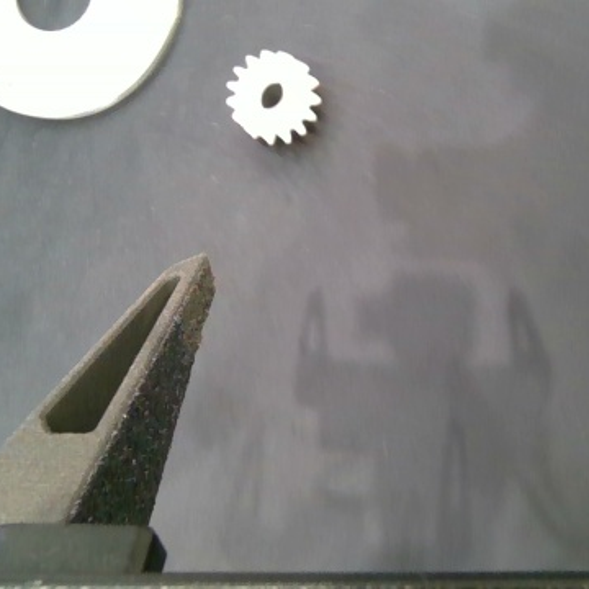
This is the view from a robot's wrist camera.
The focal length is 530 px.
Horizontally in the image, is the gear on the left or the right of the white disc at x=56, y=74?

right

In the robot's view, is the gear narrower than 3 cm? (Y/N)

N

